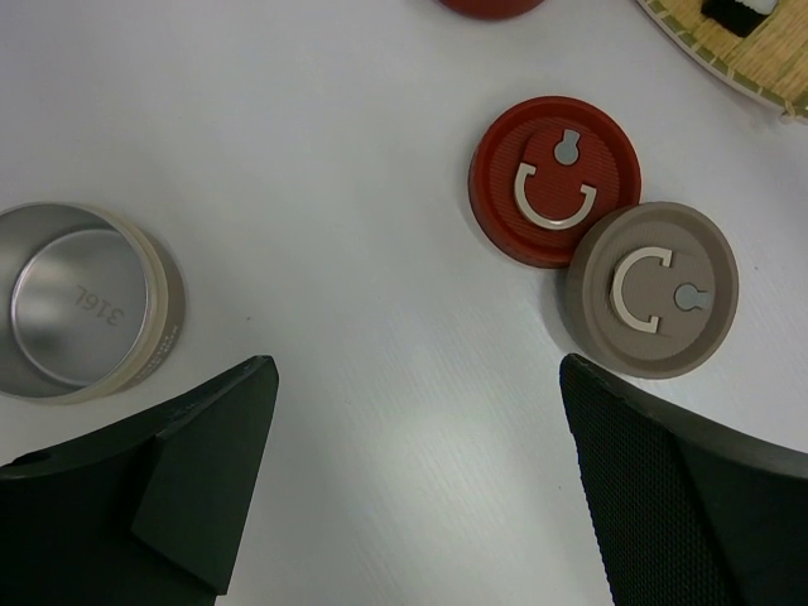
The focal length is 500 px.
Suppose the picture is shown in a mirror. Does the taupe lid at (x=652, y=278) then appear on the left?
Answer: Yes
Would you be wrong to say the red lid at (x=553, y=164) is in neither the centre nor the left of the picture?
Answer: No
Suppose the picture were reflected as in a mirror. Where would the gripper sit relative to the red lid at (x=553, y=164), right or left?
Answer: Right
